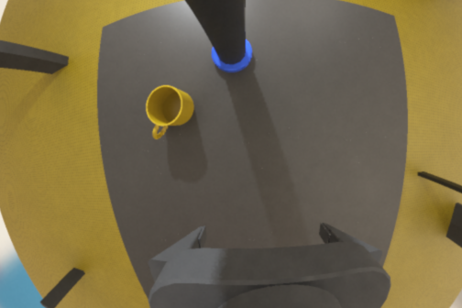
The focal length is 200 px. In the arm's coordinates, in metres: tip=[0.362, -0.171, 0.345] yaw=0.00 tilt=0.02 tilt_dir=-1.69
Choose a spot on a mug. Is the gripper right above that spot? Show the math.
Mug: at (167, 108)
Spot straight below the gripper: (254, 161)
Error right in the image ≈ -0.201 m
Error up in the image ≈ 0.132 m
Image right, in the arm's axes = (cos(yaw), sin(yaw)) = (cos(0.00), sin(0.00)) = (1.000, 0.000)
Image up, in the arm's axes = (-sin(yaw), cos(yaw)) = (0.000, 1.000)
Move = error right × image right + error up × image up = -0.201 × (1.000, 0.000) + 0.132 × (0.000, 1.000) = (-0.201, 0.132) m
Goal = tip + move = (0.362, -0.171) + (-0.201, 0.132) = (0.161, -0.039) m
Length of the move = √((-0.201)² + 0.132²) = 0.240 m
Lined up (within 0.02 m)? 0.240 ≥ 0.02, so no
